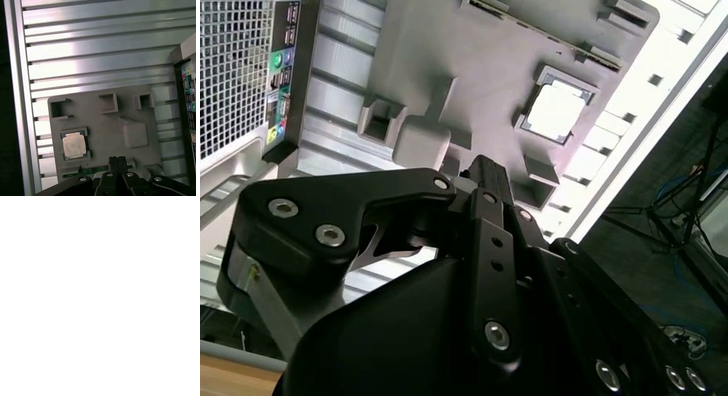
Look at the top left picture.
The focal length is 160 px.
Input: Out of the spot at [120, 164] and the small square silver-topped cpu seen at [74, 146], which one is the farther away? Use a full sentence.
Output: Of the spot at [120, 164] and the small square silver-topped cpu seen at [74, 146], the more remote from the camera is the small square silver-topped cpu seen at [74, 146].
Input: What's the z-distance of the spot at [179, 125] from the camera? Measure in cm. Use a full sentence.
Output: The z-distance from the camera to the spot at [179, 125] is 33.5 cm.
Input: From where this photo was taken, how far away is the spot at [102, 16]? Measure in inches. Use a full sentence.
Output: From where the picture was taken, the spot at [102, 16] is about 13.8 in away.
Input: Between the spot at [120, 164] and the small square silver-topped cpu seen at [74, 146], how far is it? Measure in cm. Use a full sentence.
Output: From the small square silver-topped cpu seen at [74, 146] to the spot at [120, 164] it is 19.3 cm.
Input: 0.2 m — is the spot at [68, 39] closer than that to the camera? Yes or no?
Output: No
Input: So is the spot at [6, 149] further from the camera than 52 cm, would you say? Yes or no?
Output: Yes
